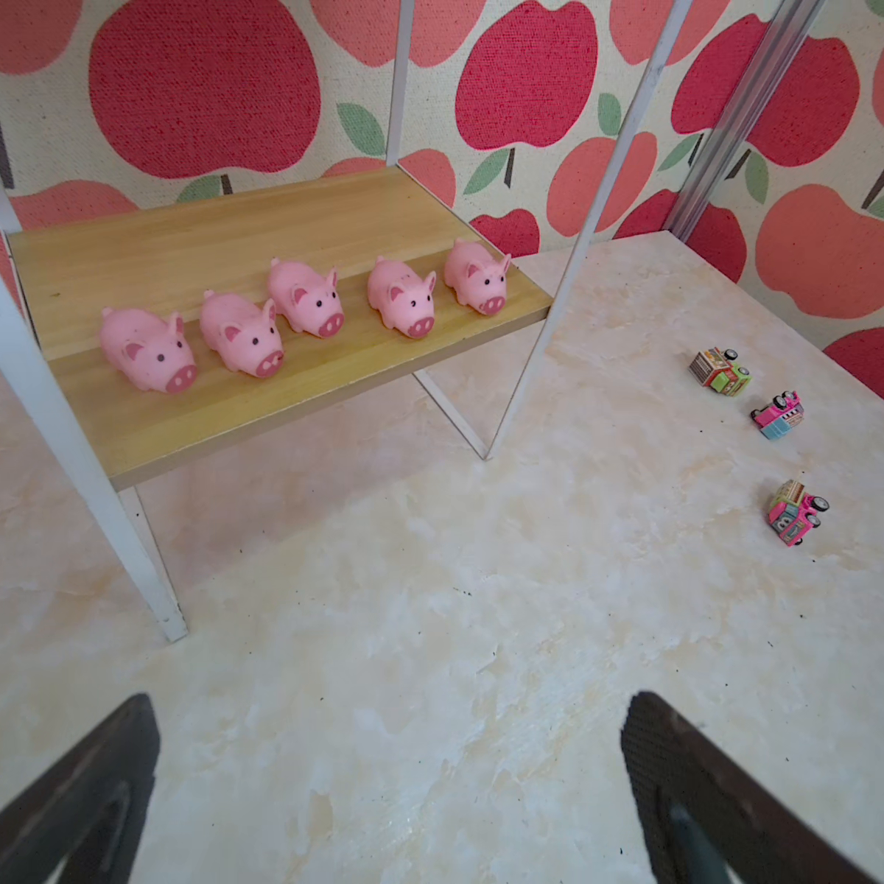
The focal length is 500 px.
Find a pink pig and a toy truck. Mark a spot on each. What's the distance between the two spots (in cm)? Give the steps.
Pink pig: at (239, 326), depth: about 23.6 cm
Toy truck: at (715, 366), depth: about 54.1 cm
Difference in the image plane: about 42.7 cm
Depth difference = 54.1 - 23.6 = 30.5 cm
Total distance = sqrt(difference in the image plane^2 + depth difference^2) = sqrt(42.7^2 + 30.5^2) = 52.5 cm
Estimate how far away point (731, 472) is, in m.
0.485
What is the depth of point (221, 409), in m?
0.241
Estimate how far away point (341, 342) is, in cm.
28.1
